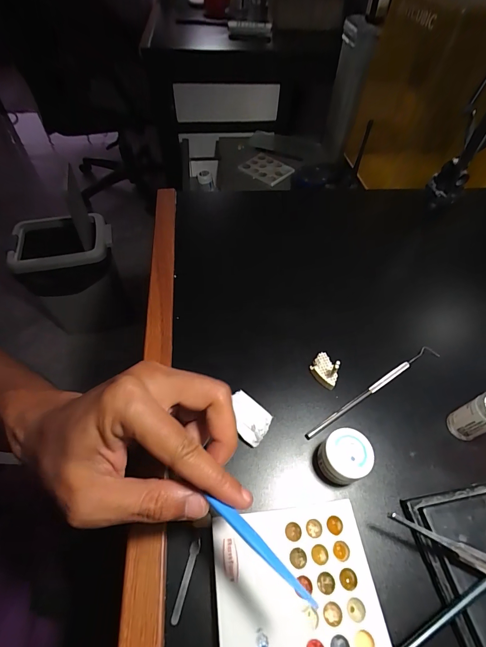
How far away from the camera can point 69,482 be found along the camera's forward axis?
0.165 m

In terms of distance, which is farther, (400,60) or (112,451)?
(400,60)

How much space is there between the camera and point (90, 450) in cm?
17.1

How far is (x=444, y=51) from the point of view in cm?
45.5

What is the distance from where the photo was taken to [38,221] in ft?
3.276

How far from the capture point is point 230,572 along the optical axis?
191mm

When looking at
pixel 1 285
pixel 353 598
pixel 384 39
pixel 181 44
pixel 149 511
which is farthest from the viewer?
pixel 1 285

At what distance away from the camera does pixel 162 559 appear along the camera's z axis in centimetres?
20.0

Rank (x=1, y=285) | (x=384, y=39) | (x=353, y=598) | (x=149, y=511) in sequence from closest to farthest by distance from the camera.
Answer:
(x=149, y=511) → (x=353, y=598) → (x=384, y=39) → (x=1, y=285)

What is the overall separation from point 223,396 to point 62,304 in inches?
50.30

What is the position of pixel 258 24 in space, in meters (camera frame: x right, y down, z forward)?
(0.038, -0.747, 0.801)

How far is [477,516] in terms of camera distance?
211 mm

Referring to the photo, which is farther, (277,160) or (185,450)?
(277,160)

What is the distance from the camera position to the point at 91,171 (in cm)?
171.4

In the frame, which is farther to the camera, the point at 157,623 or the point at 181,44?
the point at 181,44

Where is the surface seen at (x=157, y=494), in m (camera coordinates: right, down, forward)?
(-0.045, 0.090, 0.169)

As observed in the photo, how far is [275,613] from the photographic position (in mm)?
181

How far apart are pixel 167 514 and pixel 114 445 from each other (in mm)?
46

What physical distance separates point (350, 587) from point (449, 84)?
25.86 inches

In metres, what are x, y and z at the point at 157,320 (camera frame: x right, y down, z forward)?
(-0.081, -0.003, 0.304)

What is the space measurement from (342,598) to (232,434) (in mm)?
113

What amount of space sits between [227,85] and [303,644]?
1.036m

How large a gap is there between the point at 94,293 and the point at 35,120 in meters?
1.592
